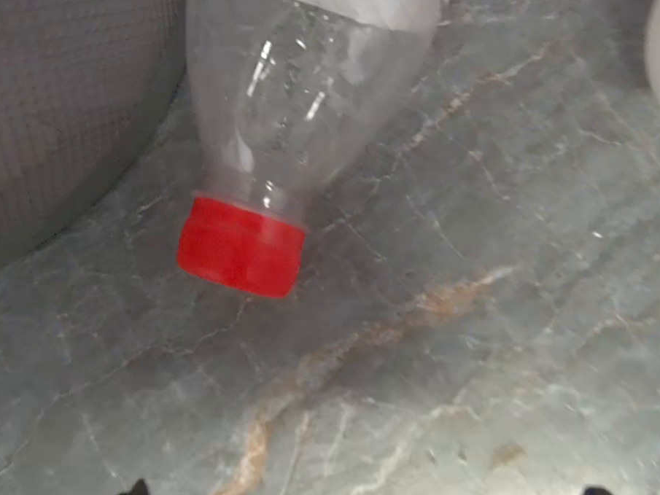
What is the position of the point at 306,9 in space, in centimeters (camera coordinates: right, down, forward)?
(-0.5, -5.4, 11.9)

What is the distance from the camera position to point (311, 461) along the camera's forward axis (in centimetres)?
16.0

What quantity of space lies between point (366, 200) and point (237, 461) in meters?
0.090

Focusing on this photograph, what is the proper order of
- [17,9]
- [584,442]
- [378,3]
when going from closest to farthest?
[17,9], [378,3], [584,442]

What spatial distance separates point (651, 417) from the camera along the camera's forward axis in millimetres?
153

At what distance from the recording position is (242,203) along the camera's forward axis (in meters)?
0.124

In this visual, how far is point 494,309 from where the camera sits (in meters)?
0.157

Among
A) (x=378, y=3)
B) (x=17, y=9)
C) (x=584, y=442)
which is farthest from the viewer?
(x=584, y=442)

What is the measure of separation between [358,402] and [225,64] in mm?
102

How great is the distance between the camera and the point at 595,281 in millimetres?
155

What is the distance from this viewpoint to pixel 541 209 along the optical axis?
15.6 centimetres

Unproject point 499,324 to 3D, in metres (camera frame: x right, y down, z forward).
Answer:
(0.055, 0.023, 0.157)

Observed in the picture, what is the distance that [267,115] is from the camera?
12.1 centimetres

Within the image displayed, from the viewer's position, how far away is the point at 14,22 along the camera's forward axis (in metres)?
0.095

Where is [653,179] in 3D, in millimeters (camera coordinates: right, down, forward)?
(105, -21, 154)

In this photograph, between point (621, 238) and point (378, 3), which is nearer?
point (378, 3)

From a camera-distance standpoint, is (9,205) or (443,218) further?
(443,218)

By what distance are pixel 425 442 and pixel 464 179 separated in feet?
0.264

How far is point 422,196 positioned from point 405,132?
0.020 meters

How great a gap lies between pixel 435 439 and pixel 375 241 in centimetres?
6.2

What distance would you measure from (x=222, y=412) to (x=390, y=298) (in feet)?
0.212

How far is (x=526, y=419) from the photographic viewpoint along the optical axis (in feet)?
0.511

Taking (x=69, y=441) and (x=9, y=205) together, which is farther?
(x=69, y=441)
